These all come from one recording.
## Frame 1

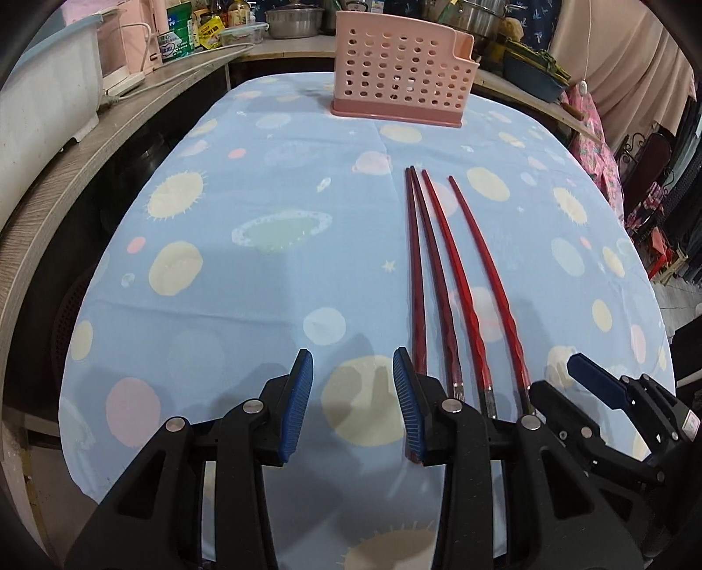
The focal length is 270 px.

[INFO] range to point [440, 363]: 15 centimeters
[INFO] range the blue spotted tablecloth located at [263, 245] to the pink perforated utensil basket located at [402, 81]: 26 centimeters
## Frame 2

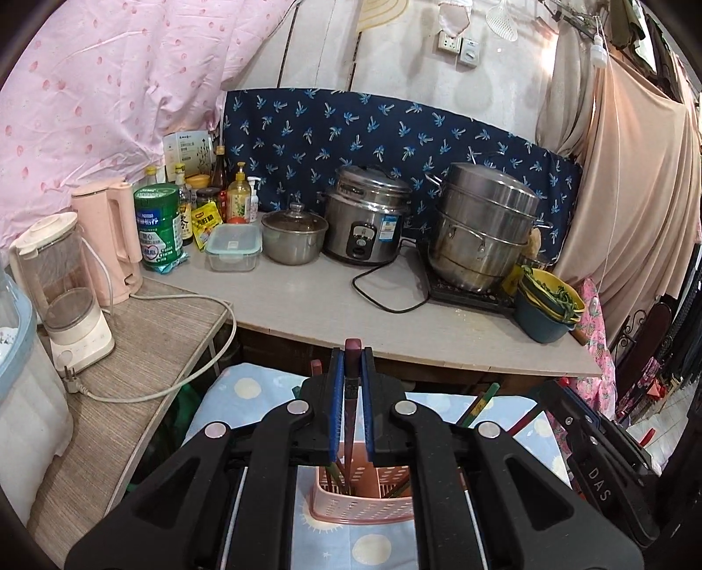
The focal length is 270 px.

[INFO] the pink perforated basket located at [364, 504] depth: 20 centimeters
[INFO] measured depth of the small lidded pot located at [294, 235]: 68 centimeters
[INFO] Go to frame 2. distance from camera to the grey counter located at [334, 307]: 60 centimeters
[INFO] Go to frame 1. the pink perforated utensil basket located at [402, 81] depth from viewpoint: 26 centimeters
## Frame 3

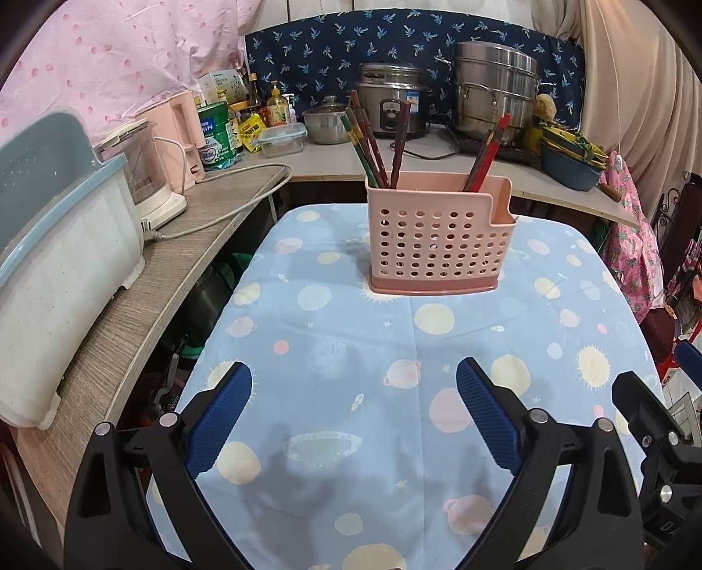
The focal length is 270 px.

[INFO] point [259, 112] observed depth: 78 centimeters
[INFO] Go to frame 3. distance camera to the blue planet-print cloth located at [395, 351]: 29 centimeters
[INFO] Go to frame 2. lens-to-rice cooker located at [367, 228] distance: 71 centimeters
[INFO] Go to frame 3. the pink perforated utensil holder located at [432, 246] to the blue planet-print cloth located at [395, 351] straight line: 13 centimeters
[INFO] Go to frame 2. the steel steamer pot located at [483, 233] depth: 60 centimeters
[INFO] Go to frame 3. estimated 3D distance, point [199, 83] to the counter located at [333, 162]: 69 centimeters
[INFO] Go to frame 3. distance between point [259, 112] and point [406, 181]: 79 centimeters
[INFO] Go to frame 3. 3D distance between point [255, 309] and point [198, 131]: 46 centimeters
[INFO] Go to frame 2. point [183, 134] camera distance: 67 centimeters
